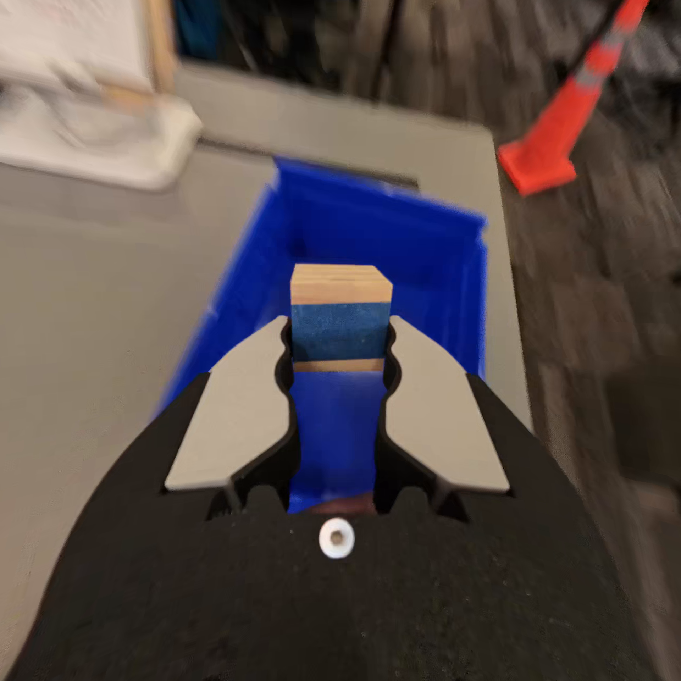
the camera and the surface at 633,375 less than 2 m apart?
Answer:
yes
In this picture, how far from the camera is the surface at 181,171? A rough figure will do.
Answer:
0.38 m
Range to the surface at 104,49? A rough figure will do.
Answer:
0.23 m
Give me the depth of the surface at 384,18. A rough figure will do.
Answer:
2.03 m
